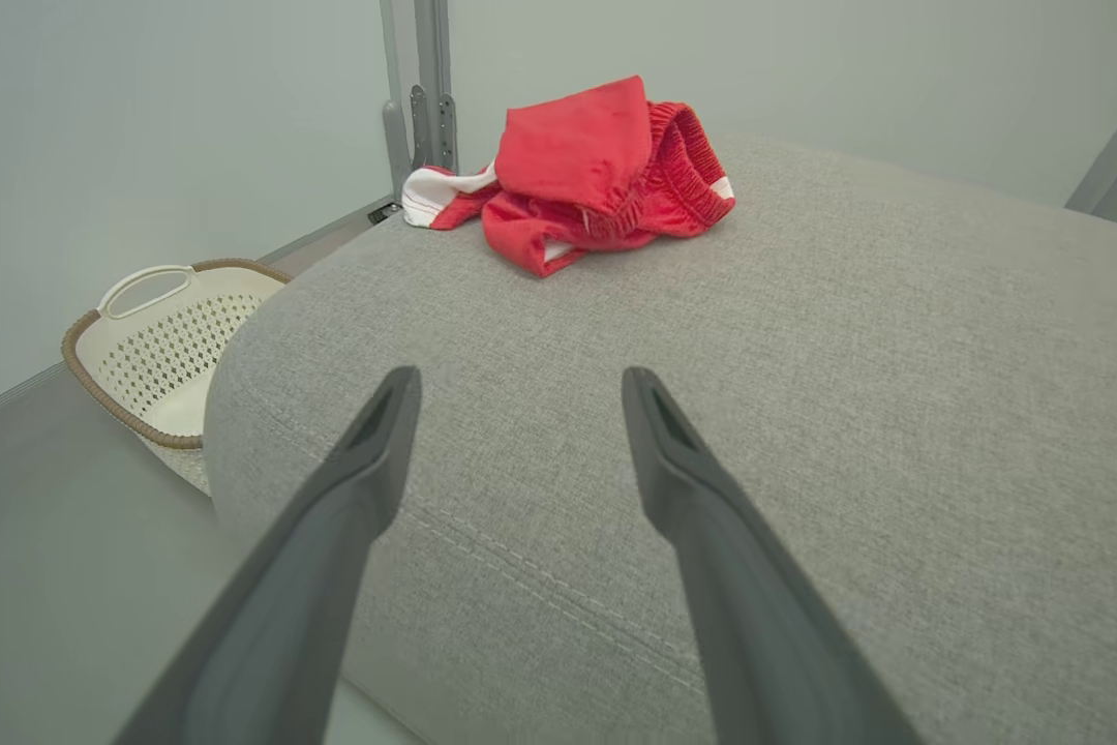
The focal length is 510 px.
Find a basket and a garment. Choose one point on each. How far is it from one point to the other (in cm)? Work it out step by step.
Basket: pixel (145, 350), depth ≈ 63.4 cm
Garment: pixel (604, 177), depth ≈ 25.4 cm
Offset in the image plane ≈ 51.4 cm
Depth offset = 63.4 − 25.4 = 38.0 cm
Straight-line distance = √(offset in the image plane² + depth offset²) = √(51.4² + 38.0²) = 63.9 cm
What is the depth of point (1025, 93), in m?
0.560
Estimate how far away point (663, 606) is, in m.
0.173
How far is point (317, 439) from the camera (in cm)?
22.9
